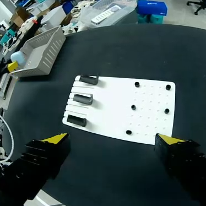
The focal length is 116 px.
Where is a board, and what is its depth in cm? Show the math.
Pixel: (121, 105)
Endpoints: (116, 138), (122, 77)
Size in pixels = √((122 - 116)² + (138 - 77)²) = 61 px
True size ≈ 16.0 cm
Distance = focal length · true size / size in pixels = 116 · 16.0 / 61 = 30.4 cm
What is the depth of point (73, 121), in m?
0.284
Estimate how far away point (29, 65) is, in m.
0.533
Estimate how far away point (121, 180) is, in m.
0.222
